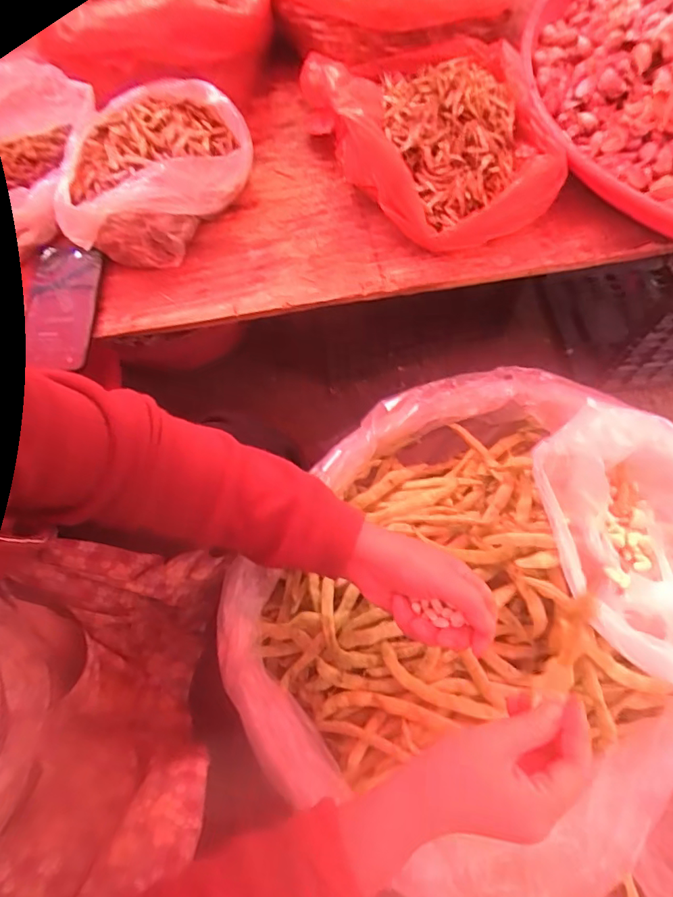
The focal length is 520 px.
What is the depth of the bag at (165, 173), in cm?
63.4
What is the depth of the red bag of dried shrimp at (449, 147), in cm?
62.8
